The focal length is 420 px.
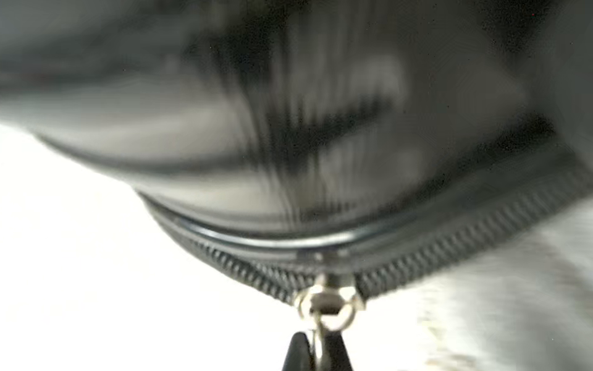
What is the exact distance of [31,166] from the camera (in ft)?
0.91

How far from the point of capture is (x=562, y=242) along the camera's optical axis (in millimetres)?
163

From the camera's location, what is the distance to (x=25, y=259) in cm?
25.7

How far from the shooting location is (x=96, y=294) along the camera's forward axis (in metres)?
0.23

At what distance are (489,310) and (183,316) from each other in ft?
0.45

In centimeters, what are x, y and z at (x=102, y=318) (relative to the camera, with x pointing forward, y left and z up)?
(22.7, 9.7, -6.0)

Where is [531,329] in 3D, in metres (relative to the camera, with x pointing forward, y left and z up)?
(0.160, -0.089, -0.050)

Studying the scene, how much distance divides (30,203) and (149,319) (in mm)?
116

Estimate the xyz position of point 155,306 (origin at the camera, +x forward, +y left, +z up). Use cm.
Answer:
(21.9, 6.8, -5.3)

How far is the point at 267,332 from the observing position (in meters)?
0.20

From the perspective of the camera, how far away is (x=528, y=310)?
0.16 metres

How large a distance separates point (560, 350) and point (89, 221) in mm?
236

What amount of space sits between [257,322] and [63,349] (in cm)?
10.6

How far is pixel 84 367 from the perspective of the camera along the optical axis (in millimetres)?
223

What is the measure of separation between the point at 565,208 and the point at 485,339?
56 mm

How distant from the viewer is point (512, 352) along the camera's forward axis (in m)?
0.16

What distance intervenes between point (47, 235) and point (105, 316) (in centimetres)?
6.6

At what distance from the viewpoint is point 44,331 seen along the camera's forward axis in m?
0.24
